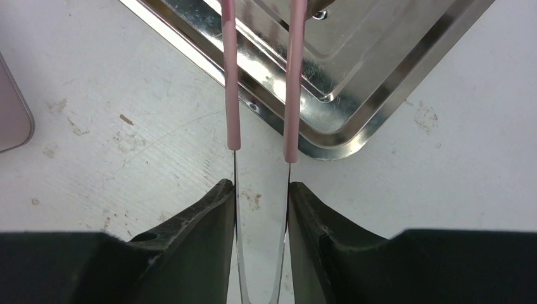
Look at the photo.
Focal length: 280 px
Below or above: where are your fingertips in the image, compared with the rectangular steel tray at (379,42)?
The fingertips appear below the rectangular steel tray at (379,42) in the image.

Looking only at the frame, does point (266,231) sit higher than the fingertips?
No.

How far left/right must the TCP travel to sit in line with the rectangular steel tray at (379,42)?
Approximately 3.6 inches right.

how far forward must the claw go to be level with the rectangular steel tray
Roughly 4.8 inches ahead of the tips.

